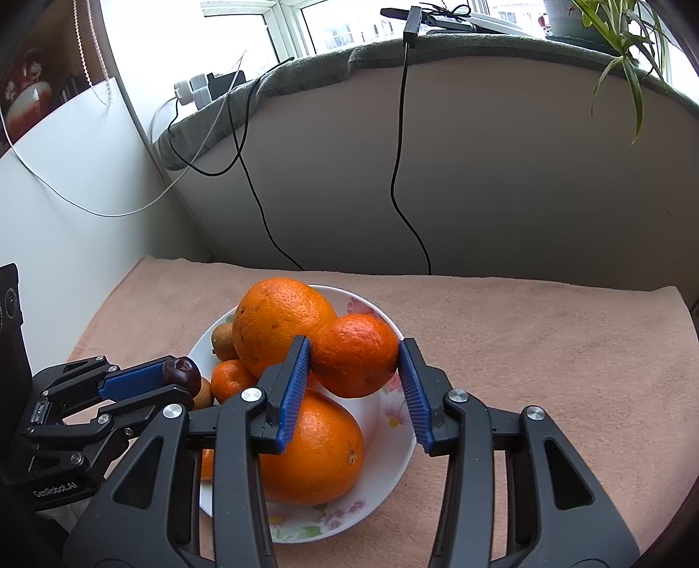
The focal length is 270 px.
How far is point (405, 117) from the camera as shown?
245 millimetres

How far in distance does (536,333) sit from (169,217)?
0.65 metres

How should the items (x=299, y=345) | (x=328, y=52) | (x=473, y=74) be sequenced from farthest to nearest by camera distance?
(x=328, y=52) → (x=473, y=74) → (x=299, y=345)

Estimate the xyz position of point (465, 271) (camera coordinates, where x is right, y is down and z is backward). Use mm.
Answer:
(165, -7, -364)

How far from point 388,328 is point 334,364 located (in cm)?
2.8

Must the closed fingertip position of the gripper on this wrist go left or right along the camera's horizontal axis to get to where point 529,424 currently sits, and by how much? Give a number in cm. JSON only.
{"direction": "right", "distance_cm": 5.1}

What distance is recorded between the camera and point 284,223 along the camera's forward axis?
415mm

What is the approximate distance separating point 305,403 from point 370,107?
27.9 cm

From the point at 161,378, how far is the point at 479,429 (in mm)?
155

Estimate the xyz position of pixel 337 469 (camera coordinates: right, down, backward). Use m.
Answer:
(-0.006, 0.079, -0.089)

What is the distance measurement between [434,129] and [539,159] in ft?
0.40

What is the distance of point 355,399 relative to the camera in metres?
0.15

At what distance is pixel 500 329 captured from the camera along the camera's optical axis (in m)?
0.17

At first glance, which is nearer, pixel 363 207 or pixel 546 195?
pixel 546 195

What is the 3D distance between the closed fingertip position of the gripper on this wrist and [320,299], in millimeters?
37

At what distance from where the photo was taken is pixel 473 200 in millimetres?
285

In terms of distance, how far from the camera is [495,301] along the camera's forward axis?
182mm

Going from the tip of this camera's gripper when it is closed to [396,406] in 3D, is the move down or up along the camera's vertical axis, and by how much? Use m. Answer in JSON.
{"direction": "down", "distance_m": 0.033}

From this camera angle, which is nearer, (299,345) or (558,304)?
(299,345)

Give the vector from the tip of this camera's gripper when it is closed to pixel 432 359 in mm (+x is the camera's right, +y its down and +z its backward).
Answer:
(53, 19, -38)

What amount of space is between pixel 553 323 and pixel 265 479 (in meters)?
0.20

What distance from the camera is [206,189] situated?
1.400ft

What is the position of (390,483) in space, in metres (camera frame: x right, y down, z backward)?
(0.018, 0.095, -0.095)

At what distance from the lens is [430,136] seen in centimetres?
25.2

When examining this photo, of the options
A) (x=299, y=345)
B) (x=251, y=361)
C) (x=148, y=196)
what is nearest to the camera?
(x=299, y=345)

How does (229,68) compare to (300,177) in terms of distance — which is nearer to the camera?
(300,177)

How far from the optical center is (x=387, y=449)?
113 millimetres
